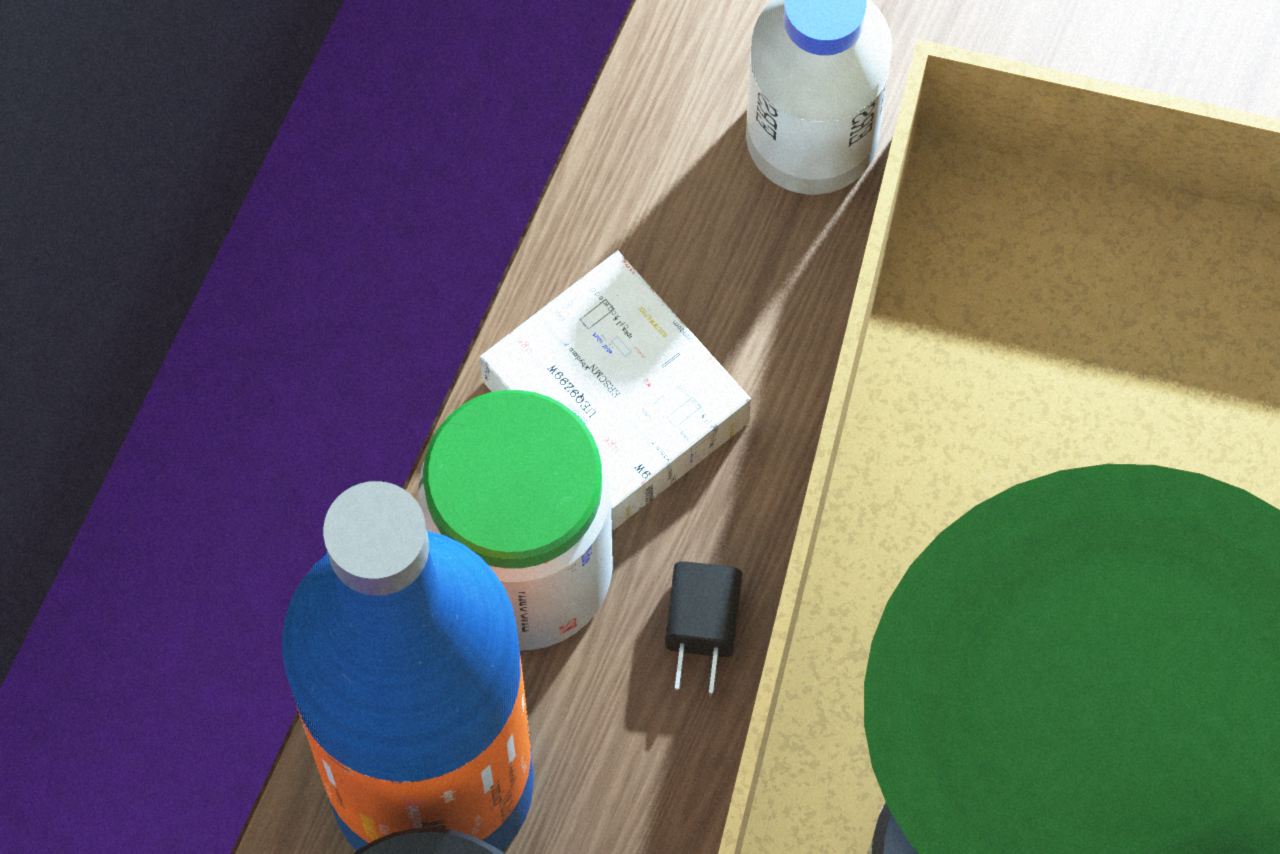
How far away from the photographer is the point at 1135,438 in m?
1.39

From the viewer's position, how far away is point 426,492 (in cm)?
127.1

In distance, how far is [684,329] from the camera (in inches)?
54.32

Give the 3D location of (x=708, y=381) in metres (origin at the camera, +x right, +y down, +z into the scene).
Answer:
(0.026, -0.017, 1.373)

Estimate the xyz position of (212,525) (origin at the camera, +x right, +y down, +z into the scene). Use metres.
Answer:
(-0.257, 0.059, 2.186)

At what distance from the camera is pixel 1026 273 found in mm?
1415

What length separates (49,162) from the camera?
1868mm

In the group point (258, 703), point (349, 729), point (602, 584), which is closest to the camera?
point (349, 729)

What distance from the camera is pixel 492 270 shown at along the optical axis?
224.1 centimetres

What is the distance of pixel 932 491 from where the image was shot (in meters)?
1.39

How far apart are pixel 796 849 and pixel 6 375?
73.8 cm

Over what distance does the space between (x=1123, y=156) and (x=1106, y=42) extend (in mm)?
65

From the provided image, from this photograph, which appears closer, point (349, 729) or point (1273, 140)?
point (349, 729)

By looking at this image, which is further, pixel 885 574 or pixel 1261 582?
pixel 885 574

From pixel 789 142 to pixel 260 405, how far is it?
0.88m

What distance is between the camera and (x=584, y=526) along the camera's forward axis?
4.167 ft

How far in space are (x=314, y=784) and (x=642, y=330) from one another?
0.690 ft
